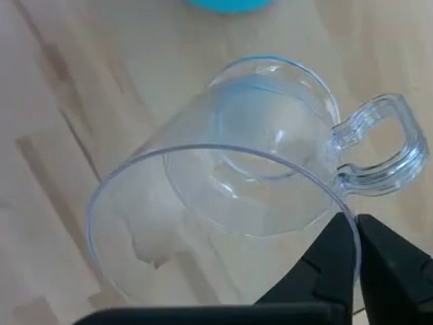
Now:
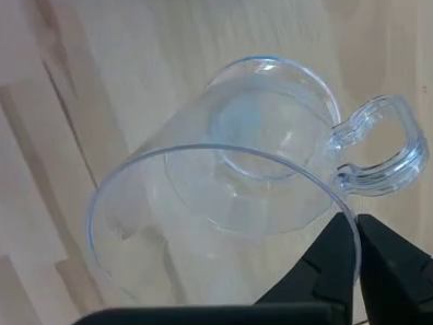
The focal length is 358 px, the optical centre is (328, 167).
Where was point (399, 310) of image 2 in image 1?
on the gripper
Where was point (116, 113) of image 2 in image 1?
[133, 149]
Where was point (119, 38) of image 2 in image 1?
[129, 80]
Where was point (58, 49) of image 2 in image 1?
[73, 97]
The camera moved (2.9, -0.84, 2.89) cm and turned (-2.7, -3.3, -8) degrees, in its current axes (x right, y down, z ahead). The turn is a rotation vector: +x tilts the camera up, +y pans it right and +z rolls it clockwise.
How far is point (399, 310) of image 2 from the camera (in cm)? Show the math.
In image 1: it moves with the camera, so can't triangulate
Depth ≈ 7.0 cm
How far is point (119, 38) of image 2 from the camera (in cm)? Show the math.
In image 1: (129, 80)
Lens distortion: small
Corrected for the turn = (129, 80) rotated by (2.7, 3.3, 8) degrees = (167, 40)
Parallax in x = 167 − 119 = 48 px
Pixels from centre = 167 − 328 = -161 px
Depth = (focal length × move right − pixels from centre × move ahead) ÷ parallax = (358 × 2.9 − (-161) × 2.89) ÷ 48 = (1038.2 − (-465.29)) ÷ 48 = 1503.49 ÷ 48 = 31.3 cm
